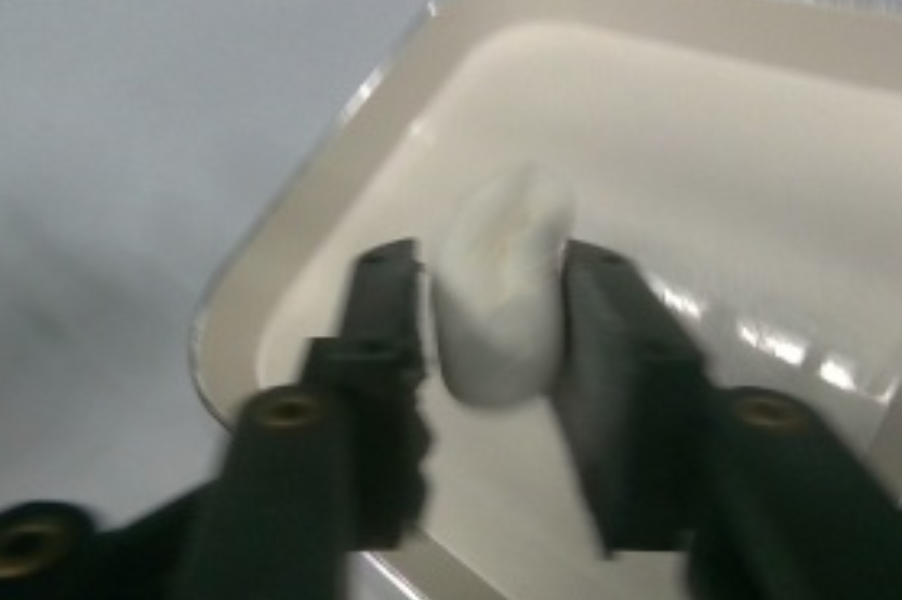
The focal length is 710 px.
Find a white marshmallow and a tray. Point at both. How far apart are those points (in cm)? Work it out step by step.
White marshmallow: at (498, 267), depth ≈ 10.0 cm
Tray: at (816, 144), depth ≈ 15.5 cm
Difference across the image ≈ 8.1 cm
Depth difference = 15.5 - 10.0 = 5.5 cm
Distance = √(difference across the image² + depth difference²) = √(8.1² + 5.5²) = 9.8 cm
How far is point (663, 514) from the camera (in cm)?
7.7
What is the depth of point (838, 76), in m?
0.157
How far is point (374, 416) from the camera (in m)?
0.077
